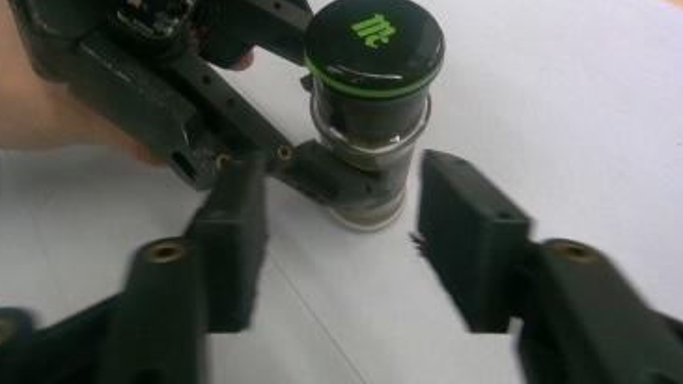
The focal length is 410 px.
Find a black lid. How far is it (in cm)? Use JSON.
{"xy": [376, 41], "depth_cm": 11.3}
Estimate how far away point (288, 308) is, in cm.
18.2
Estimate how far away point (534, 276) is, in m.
0.068
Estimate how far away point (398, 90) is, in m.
0.108
